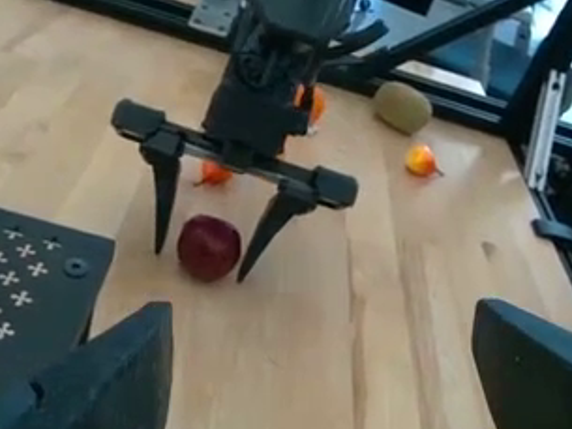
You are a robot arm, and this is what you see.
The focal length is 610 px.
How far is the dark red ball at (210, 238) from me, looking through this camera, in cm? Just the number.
43.2
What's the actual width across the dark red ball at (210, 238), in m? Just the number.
0.046
